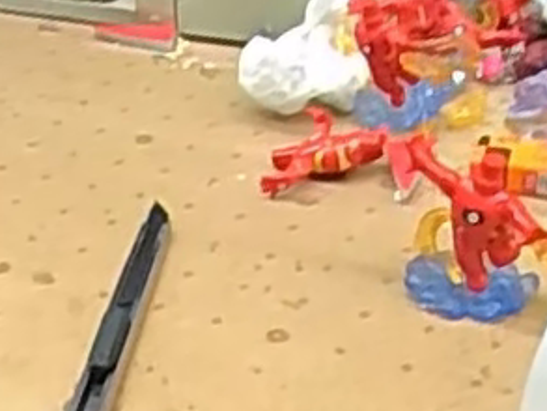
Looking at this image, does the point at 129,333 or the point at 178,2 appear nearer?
the point at 129,333

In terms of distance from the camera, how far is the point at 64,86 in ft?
1.772

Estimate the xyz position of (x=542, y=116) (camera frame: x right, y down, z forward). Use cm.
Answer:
(9.8, -3.2, 46.9)

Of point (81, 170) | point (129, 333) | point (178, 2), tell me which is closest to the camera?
point (129, 333)

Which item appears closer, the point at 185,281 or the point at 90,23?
the point at 185,281

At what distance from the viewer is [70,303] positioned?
1.304ft

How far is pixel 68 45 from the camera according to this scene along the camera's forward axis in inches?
23.10

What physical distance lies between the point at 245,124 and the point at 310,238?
0.302ft

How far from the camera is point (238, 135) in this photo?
0.500 m

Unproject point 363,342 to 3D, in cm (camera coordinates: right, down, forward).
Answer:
(2.6, 4.1, 37.8)

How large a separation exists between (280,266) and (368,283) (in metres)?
0.030

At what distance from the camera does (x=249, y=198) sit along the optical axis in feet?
1.483

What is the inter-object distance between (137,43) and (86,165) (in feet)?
0.371

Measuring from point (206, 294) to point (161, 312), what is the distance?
1.8 cm

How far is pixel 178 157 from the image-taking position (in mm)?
485

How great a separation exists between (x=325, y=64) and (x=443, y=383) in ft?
0.609

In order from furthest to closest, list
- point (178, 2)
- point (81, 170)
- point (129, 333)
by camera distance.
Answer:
point (178, 2) → point (81, 170) → point (129, 333)

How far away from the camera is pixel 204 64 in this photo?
55.9cm

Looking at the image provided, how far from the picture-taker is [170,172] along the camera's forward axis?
1.558ft

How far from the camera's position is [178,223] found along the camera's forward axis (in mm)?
436

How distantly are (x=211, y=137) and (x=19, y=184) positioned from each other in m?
0.079

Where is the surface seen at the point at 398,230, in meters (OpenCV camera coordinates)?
(0.042, 0.008, 0.430)

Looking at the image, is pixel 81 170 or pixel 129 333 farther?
pixel 81 170
